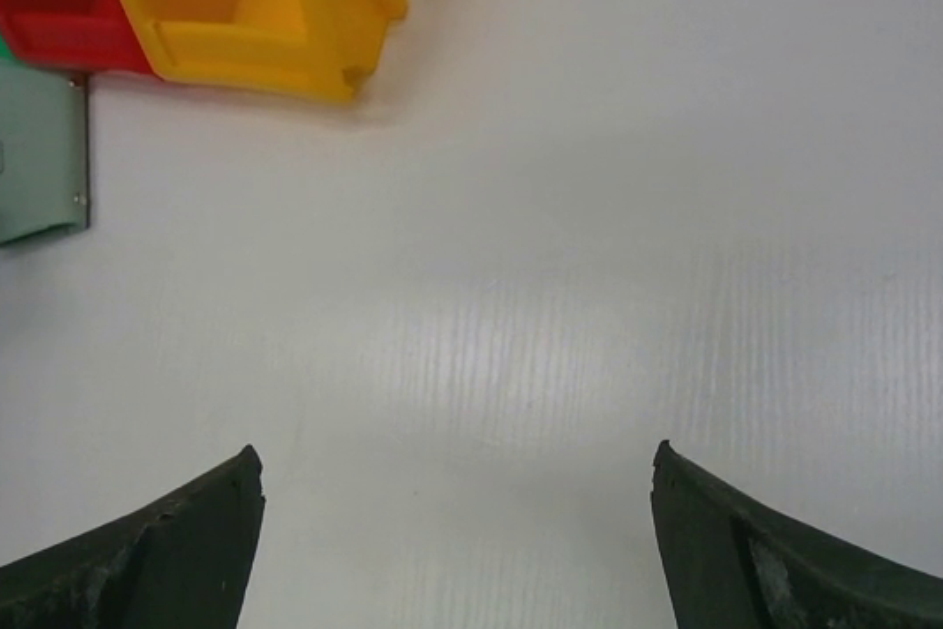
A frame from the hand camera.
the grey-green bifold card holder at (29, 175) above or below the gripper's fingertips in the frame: Above
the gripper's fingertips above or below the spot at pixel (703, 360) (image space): Below
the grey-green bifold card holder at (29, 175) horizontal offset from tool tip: Left 259 millimeters
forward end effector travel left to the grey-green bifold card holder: 272 millimeters
